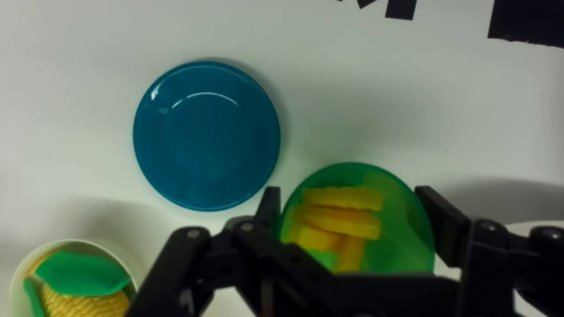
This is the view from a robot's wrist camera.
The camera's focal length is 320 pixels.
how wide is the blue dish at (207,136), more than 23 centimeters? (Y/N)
N

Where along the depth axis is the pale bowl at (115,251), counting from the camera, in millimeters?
roughly 207 millimeters

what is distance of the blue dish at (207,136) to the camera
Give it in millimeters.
roughly 216 millimeters

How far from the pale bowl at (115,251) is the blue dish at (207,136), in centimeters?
roughly 9.4 centimeters

